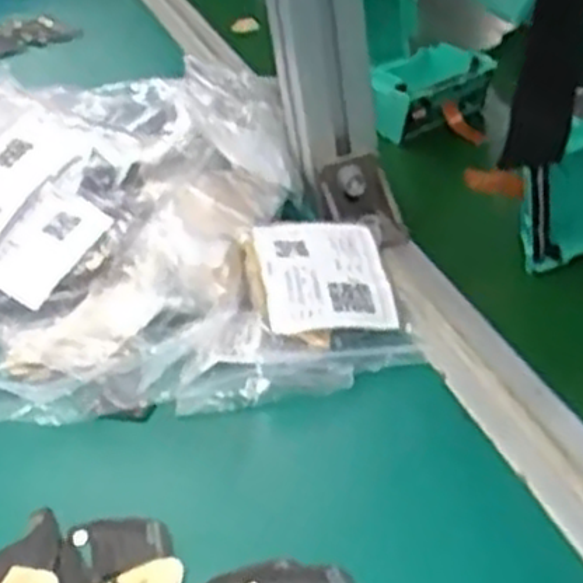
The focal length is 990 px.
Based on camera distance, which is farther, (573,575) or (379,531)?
(379,531)

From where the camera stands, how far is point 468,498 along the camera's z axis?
0.372 metres

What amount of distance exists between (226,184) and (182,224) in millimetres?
31

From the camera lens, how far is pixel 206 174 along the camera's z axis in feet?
1.716

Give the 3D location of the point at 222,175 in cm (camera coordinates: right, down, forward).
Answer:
(-3.5, -5.9, 52.2)

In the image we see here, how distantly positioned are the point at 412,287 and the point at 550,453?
13.3cm

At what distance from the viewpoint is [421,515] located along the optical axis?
0.385 metres

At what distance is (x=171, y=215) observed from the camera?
1.706 feet

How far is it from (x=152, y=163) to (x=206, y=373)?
0.145 metres

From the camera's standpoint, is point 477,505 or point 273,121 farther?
point 273,121

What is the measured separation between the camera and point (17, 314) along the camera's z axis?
49.0 centimetres

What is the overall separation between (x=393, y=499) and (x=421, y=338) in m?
0.091

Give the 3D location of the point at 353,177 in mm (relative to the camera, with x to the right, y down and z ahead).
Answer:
(34, -62, 538)

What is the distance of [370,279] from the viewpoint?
1.536ft

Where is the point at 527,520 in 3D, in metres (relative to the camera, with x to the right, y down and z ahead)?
(0.087, 0.084, 0.354)

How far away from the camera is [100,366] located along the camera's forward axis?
455 millimetres

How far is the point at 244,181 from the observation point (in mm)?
522

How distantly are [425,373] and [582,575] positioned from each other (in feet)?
0.403

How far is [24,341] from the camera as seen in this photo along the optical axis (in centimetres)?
48.2

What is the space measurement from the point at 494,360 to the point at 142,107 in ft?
1.035

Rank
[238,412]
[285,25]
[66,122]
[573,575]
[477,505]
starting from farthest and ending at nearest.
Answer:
[66,122]
[285,25]
[238,412]
[477,505]
[573,575]

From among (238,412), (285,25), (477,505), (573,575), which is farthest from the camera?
(285,25)
